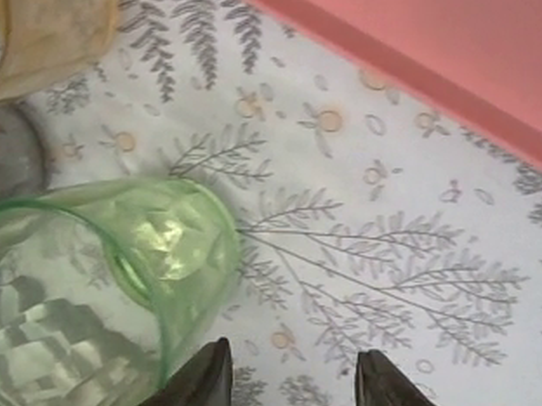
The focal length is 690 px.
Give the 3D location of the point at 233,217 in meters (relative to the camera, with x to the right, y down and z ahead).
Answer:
(-0.015, 0.007, 0.286)

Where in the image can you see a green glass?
[80, 313]

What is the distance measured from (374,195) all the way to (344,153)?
0.77 inches

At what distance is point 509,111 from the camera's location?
23.8 centimetres

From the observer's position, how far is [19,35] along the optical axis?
0.697 feet

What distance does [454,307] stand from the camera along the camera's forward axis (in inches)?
10.42

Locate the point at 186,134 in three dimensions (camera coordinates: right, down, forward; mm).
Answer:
(-34, -27, 284)

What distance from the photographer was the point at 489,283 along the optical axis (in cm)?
25.8

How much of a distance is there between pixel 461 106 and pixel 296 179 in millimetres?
70

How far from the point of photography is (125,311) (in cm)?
29.1

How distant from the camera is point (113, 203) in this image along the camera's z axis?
22.2 centimetres

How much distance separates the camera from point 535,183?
24.4 centimetres

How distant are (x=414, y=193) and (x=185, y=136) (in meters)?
0.096

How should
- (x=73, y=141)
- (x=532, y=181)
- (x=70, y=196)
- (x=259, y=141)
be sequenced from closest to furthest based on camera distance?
(x=70, y=196)
(x=532, y=181)
(x=259, y=141)
(x=73, y=141)

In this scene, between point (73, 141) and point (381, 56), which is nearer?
point (381, 56)

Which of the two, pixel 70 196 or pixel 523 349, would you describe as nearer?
pixel 70 196

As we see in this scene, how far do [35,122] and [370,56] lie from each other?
0.493 ft

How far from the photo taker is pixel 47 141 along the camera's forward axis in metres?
0.307
